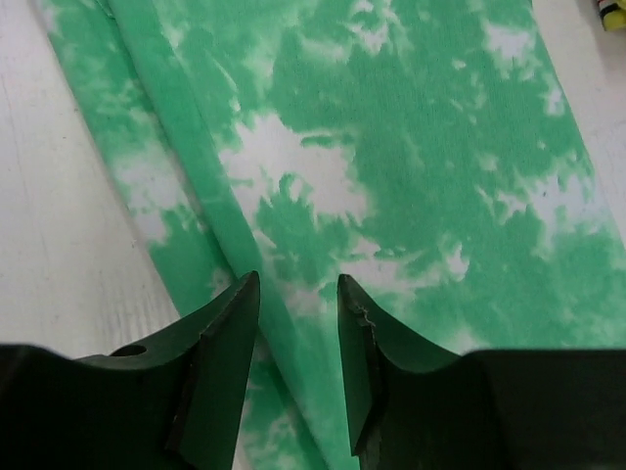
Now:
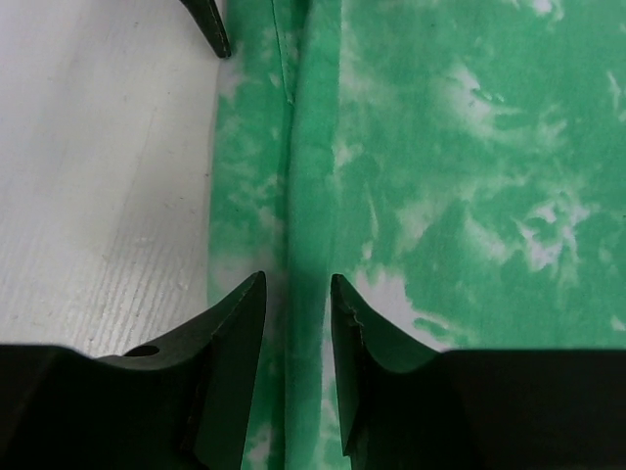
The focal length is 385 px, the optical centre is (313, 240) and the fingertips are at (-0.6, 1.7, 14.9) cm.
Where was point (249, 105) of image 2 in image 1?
[76, 30]
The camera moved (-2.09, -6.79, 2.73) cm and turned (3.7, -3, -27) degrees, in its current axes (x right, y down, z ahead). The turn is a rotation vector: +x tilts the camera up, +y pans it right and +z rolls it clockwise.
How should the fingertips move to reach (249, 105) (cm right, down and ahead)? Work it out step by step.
In image 1: (76, 30)
Lens distortion: small
Corrected for the turn = (76, 30) rotated by (-3.7, 3, 27) degrees = (217, -9)
Disparity in y = -9 - 105 = -114 px
Pixels from centre = -9 - 240 = -249 px
Depth = (focal length * move down - pixels from centre * move ahead) / disparity = (385 * (-6.79) - (-249) * 2.73) / (-114) = (-2614.15 - (-679.77)) / (-114) = -1934.38 / (-114) = 17.0 cm
Right of the camera = (x - centre x) * depth / focal length = (249 - 313) * 17.0 / 385 = -2.8 cm
Down from the camera = (y - centre y) * depth / focal length = (105 - 240) * 17.0 / 385 = -6.0 cm
Offset = (right, down, depth) - fingertips = (-2.8, -6.0, 17.0) - (-0.6, 1.7, 14.9) = (-2.2, -7.7, 2.1) cm
Between the fingers? no
